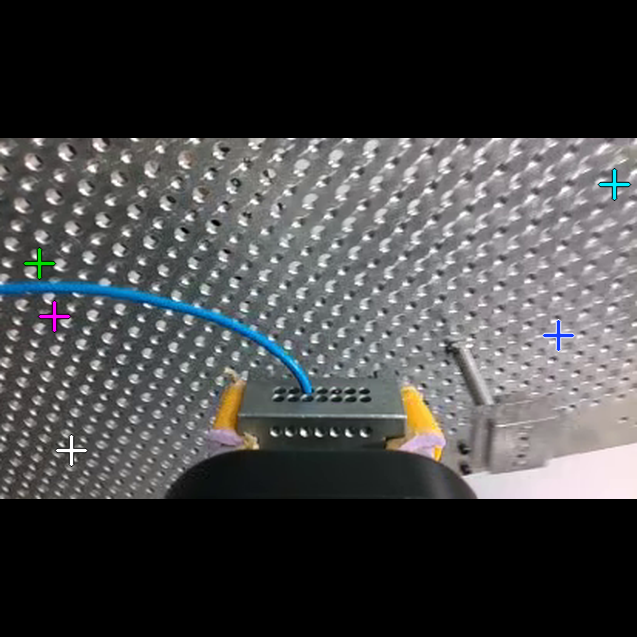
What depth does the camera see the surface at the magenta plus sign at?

11.9 in

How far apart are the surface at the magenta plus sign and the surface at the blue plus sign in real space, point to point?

13.5 in

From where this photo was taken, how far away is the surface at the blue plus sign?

13.0 in

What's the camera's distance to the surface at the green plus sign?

11.1 in

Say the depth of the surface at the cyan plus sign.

10.7 in

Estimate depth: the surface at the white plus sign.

14.9 in

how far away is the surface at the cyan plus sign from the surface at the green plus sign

13.5 in

